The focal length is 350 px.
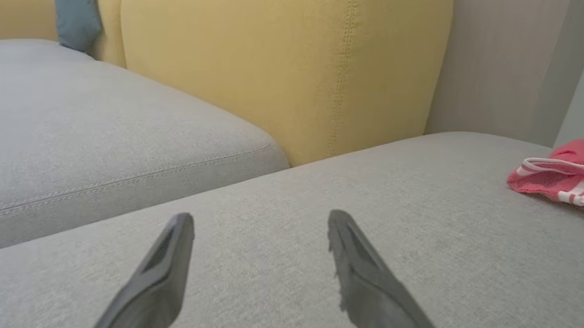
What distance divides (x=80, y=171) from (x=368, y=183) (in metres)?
0.344

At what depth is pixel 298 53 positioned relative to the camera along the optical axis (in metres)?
0.598

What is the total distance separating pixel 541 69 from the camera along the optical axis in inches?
24.66

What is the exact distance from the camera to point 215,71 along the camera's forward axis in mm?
806

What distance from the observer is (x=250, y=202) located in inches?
11.79

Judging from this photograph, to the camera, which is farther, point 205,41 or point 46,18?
point 46,18

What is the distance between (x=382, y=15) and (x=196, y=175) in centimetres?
37.0

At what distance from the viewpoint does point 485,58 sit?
0.683m

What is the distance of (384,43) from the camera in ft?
1.881

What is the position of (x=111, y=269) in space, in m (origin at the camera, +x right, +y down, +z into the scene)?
(-0.115, 0.067, 0.204)

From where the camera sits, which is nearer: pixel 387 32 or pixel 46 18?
pixel 387 32

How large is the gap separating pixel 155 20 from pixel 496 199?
103.9cm

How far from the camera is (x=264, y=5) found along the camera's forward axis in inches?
25.40

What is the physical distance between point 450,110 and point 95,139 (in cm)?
66.4

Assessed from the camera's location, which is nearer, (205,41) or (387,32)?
(387,32)

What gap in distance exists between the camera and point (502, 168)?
0.412m

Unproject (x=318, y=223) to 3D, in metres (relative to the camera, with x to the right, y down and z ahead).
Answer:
(0.020, 0.046, 0.265)

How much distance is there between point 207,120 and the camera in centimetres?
60.0

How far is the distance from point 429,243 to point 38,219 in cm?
39.6

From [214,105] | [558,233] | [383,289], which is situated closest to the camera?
[383,289]

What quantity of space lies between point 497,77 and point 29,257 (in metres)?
0.756

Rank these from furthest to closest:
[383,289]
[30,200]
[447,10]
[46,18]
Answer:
[46,18], [447,10], [30,200], [383,289]

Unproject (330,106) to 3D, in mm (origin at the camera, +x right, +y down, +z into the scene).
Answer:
(63, -95, 589)
